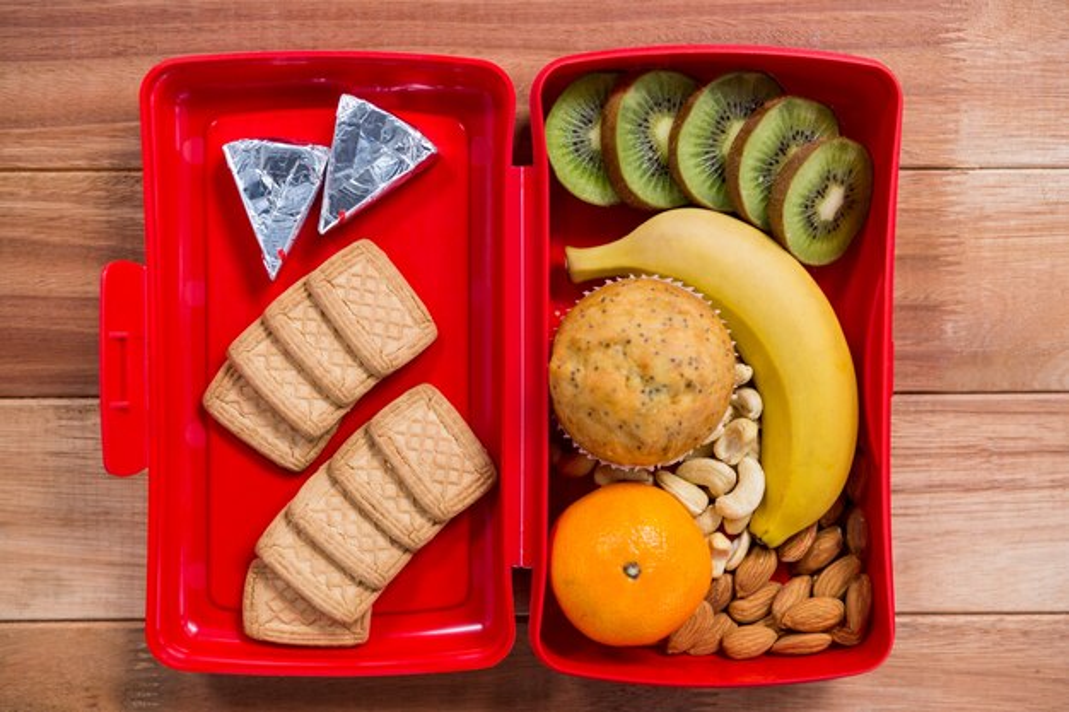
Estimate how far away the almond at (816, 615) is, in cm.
64.1
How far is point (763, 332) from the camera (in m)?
0.629
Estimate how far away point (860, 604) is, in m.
0.641
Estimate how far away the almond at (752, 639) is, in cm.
64.1
